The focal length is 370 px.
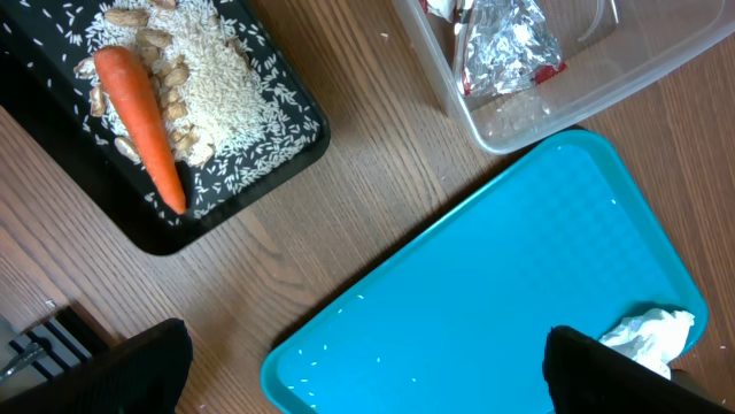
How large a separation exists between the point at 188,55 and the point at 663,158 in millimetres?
428

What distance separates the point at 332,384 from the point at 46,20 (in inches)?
15.97

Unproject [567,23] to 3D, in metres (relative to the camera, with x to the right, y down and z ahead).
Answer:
(0.165, -0.152, 0.306)

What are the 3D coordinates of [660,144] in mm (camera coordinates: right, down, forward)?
(274, -60, 346)

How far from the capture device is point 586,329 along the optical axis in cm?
40.3

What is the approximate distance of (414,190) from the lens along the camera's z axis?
0.34 meters

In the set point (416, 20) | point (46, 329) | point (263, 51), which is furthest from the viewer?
point (46, 329)

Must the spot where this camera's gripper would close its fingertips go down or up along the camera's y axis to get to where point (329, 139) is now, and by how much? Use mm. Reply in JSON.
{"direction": "up", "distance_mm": 90}

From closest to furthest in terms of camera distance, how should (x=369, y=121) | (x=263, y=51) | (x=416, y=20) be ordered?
(x=416, y=20)
(x=263, y=51)
(x=369, y=121)

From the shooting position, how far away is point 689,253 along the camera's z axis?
385 millimetres

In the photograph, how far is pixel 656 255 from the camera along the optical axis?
37.8cm

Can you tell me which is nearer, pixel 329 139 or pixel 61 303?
pixel 329 139

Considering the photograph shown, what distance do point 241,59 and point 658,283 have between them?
462 millimetres

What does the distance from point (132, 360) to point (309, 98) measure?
10.06 inches

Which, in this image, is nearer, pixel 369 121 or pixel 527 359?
pixel 369 121

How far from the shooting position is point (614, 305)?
0.40m

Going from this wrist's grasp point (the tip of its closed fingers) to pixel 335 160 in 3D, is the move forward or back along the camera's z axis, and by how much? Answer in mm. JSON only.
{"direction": "forward", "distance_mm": 235}

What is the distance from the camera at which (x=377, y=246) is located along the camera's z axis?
35.9 centimetres

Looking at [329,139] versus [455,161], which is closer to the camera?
[329,139]

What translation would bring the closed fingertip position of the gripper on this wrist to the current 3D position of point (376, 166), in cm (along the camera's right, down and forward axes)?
(0.7, -7.1, 23.9)

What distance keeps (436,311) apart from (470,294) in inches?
1.48

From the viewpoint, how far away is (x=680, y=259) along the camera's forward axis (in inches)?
15.19

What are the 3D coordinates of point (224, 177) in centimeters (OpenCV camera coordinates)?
(-12.6, -2.6, 32.4)

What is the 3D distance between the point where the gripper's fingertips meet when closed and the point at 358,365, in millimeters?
329

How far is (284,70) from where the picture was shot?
0.976ft

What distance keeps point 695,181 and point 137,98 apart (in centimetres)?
49.8

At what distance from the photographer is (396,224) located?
0.35m
